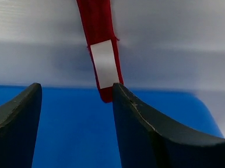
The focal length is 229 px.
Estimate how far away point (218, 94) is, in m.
0.210
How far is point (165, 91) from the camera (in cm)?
20.3
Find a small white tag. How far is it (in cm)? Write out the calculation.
Location: (104, 64)
Endpoints: (94, 67), (114, 62)
Size in the image = √((114 - 94)² + (67 - 62)²) = 21 px
Actual size ≈ 1.4 cm
Depth = focal length · actual size / size in the image = 229 · 1.4 / 21 = 15.3 cm
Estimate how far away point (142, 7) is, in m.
0.125
